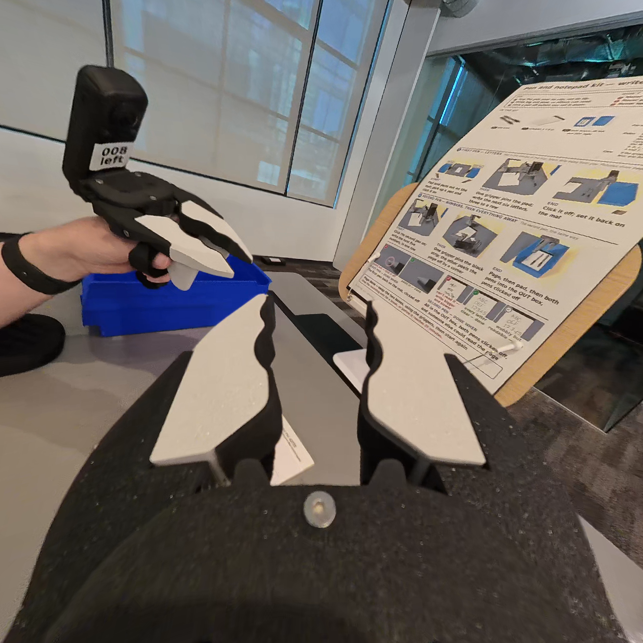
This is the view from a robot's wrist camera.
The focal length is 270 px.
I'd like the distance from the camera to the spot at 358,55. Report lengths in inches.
108.8

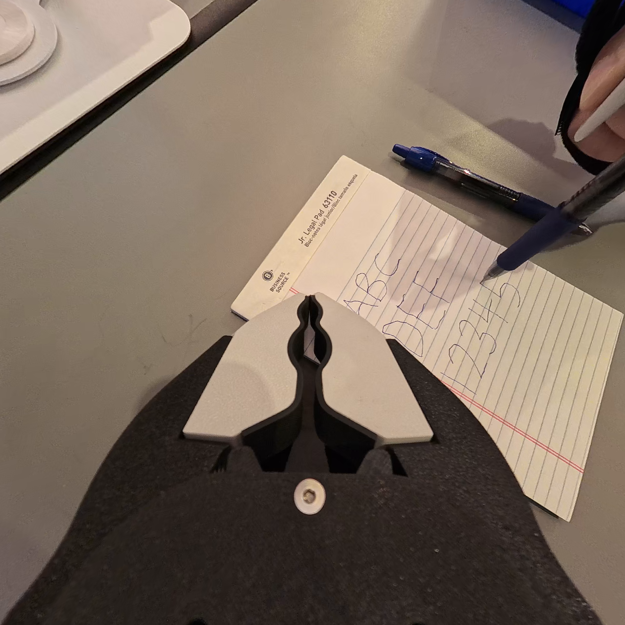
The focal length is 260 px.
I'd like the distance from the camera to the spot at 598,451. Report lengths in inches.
5.6

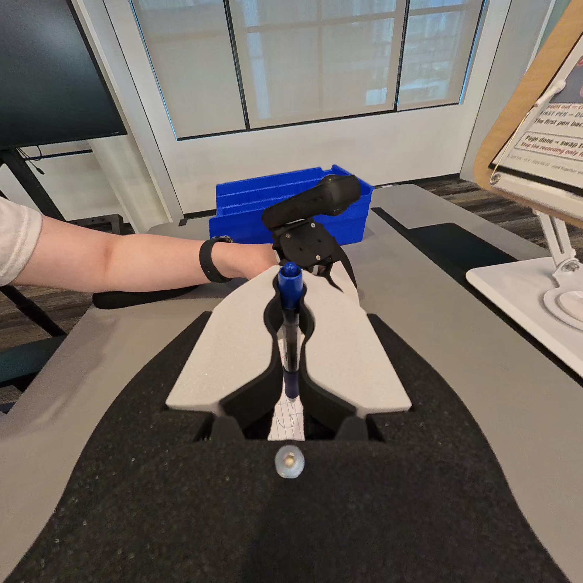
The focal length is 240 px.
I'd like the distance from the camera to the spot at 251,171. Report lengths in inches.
103.9

